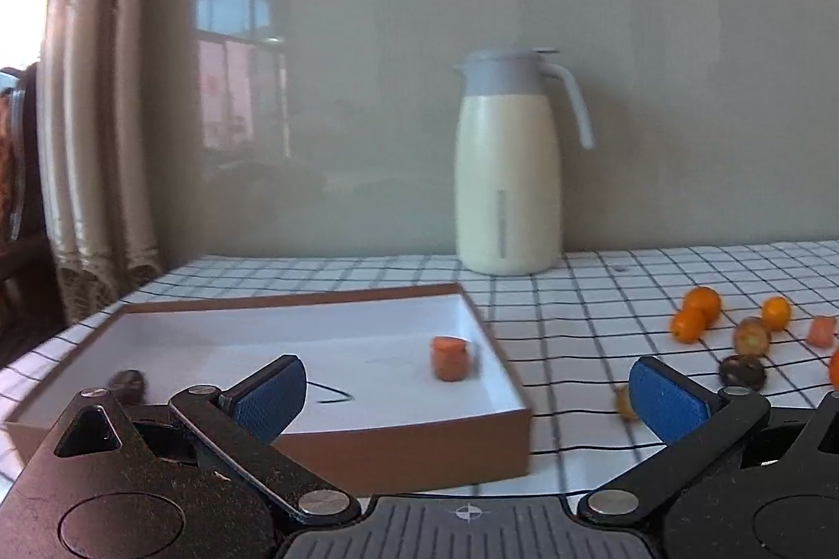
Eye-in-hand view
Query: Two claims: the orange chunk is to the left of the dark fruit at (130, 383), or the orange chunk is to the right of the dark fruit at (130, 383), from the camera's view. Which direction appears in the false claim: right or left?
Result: Left.
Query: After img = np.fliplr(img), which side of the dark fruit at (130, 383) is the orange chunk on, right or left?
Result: Left.
